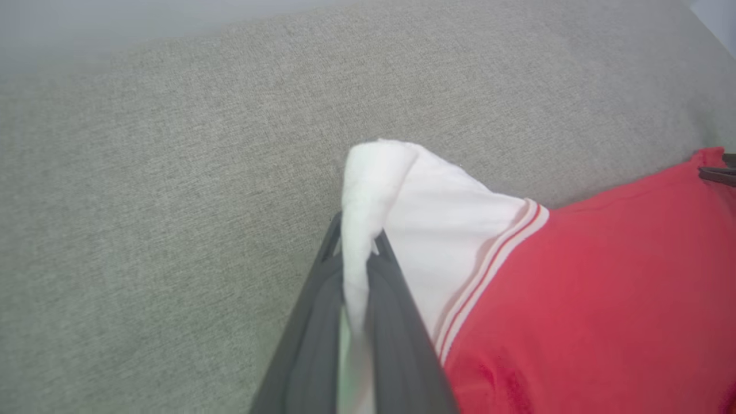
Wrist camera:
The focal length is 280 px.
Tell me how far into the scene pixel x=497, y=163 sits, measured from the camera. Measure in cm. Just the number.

20.1

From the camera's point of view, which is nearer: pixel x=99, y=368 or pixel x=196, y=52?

pixel x=99, y=368

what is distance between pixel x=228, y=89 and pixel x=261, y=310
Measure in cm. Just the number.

14.4

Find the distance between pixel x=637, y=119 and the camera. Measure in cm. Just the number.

25.2

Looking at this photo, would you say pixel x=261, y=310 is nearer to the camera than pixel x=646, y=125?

Yes.

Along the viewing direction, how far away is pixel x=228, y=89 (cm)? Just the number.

18.9

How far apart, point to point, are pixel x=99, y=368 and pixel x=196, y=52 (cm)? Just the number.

20.0

